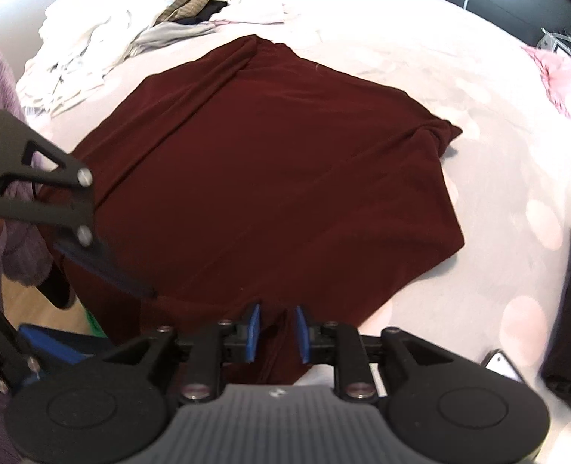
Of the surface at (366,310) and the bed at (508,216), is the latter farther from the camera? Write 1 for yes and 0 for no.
1

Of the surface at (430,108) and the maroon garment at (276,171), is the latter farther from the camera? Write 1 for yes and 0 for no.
0

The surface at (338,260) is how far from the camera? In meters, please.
0.196 meters

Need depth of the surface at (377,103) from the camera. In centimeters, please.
29.2 centimeters

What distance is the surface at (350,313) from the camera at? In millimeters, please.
187 millimeters

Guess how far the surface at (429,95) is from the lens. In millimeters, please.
332 millimeters

